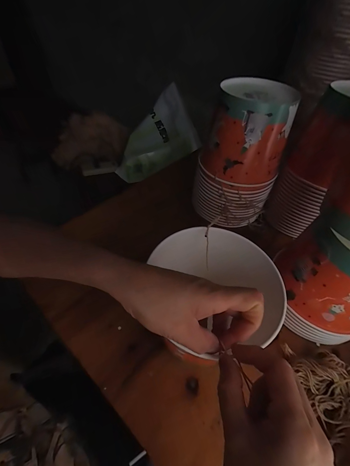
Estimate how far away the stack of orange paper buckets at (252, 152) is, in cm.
43.8
